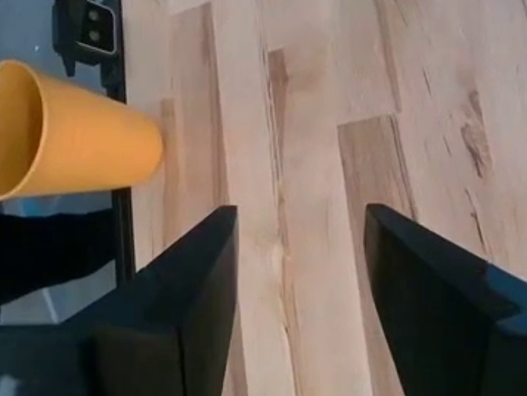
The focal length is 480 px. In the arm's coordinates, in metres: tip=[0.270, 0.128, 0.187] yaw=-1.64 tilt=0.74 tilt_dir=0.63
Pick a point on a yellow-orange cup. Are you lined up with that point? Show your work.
Yellow-orange cup: at (53, 141)
Going straight down, the gripper lands at: (454, 229)
Error right in the picture ≈ -0.195 m
Error up in the picture ≈ 0.050 m
Picture right, in the arm's axes = (cos(yaw), sin(yaw)) = (cos(-1.64), sin(-1.64)) = (-0.069, -0.998)
Picture up, in the arm's axes = (-sin(yaw), cos(yaw)) = (0.998, -0.069)
Move = error right · picture right + error up · picture up = -0.195 · (-0.069, -0.998) + 0.050 · (0.998, -0.069) = (0.063, 0.191) m
Target = tip + move = (0.270, 0.128) + (0.063, 0.191) = (0.333, 0.319) m
Length of the move = √(0.063² + 0.191²) = 0.201 m
Lined up (within 0.02 m)? 0.201 ≥ 0.02, so no
